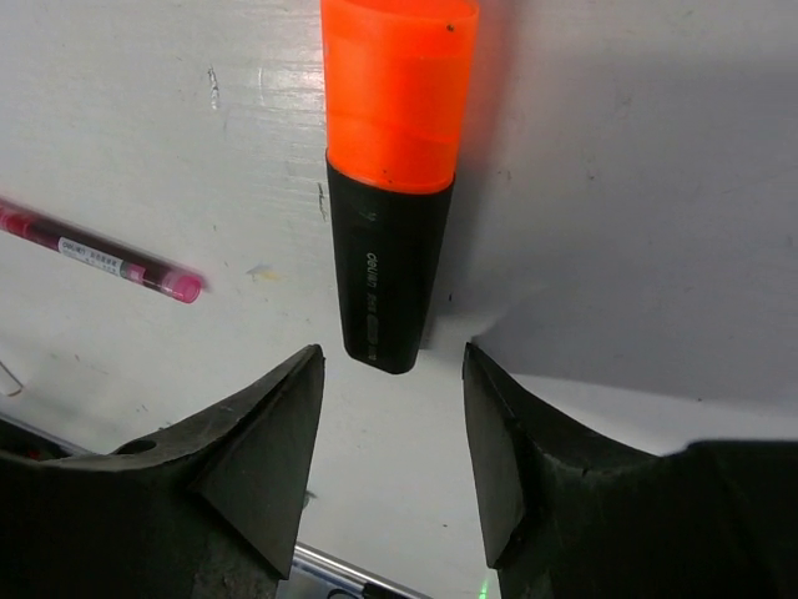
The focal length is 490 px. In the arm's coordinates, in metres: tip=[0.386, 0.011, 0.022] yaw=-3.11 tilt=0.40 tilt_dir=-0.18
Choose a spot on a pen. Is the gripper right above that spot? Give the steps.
Pen: at (122, 262)
Going straight down, the gripper lands at: (391, 358)
Error right in the picture: about -0.109 m
Error up in the picture: about 0.001 m
Picture right, in the arm's axes = (cos(yaw), sin(yaw)) = (cos(-3.11), sin(-3.11)) = (-1.000, -0.032)
Picture up, in the arm's axes = (-sin(yaw), cos(yaw)) = (0.032, -1.000)
Move = error right * picture right + error up * picture up = -0.109 * (-1.000, -0.032) + 0.001 * (0.032, -1.000) = (0.109, 0.002) m
Goal = tip + move = (0.386, 0.011) + (0.109, 0.002) = (0.495, 0.013) m
Length of the move = sqrt(0.109^2 + 0.002^2) = 0.109 m
Lined up (within 0.02 m)? 0.109 >= 0.02, so no
